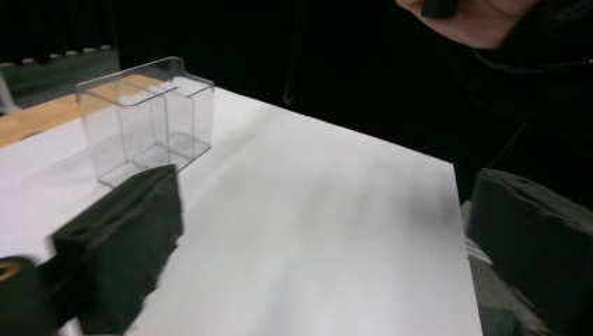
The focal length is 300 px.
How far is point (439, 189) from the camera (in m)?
0.417
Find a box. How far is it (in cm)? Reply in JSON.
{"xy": [143, 118], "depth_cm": 26.5}
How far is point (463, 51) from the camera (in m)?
0.276
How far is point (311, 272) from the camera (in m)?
0.270
